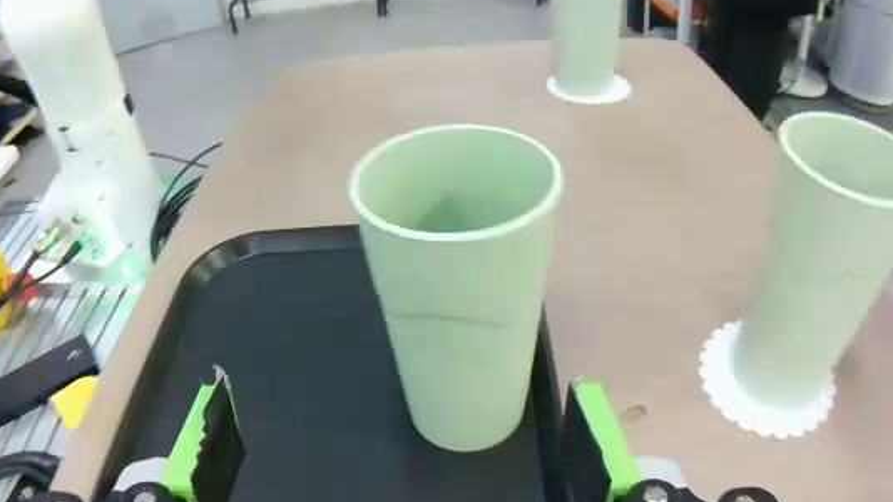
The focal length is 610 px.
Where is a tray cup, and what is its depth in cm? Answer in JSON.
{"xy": [457, 285], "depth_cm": 22.8}
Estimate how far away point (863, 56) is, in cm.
207.9
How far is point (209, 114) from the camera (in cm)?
274.7
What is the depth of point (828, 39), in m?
2.370
